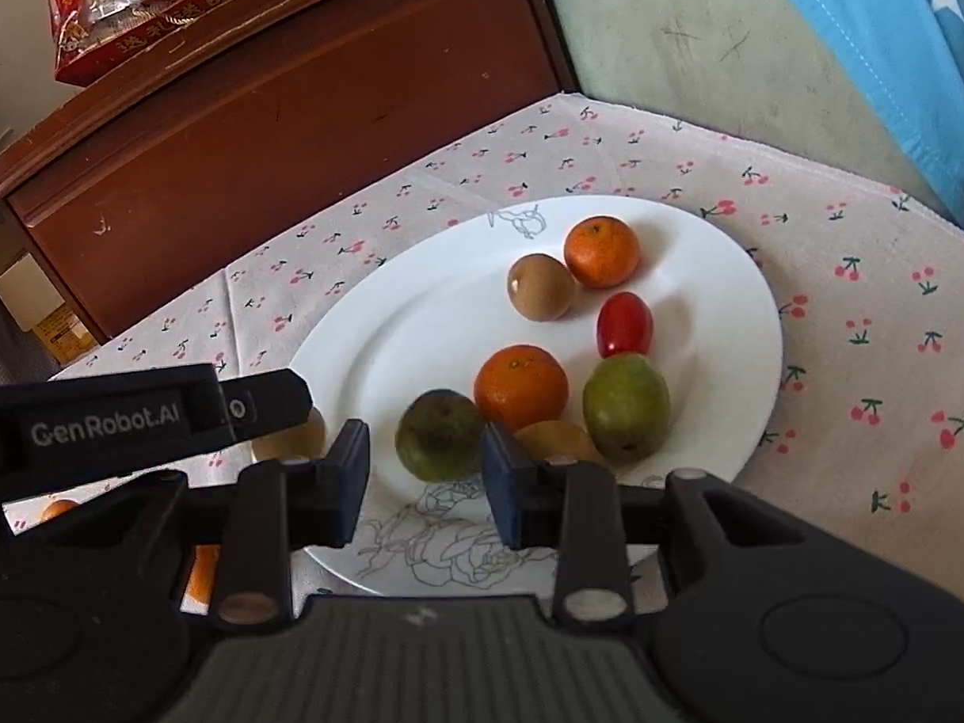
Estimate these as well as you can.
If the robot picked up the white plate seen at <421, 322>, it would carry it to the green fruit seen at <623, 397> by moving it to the right in the frame.
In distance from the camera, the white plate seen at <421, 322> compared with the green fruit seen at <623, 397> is farther.
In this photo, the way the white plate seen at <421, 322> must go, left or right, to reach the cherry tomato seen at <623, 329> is right.
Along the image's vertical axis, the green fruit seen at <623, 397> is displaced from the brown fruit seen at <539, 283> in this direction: down.
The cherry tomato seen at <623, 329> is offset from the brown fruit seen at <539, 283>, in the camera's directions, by 0.024 m right, 0.017 m down and 0.029 m back.
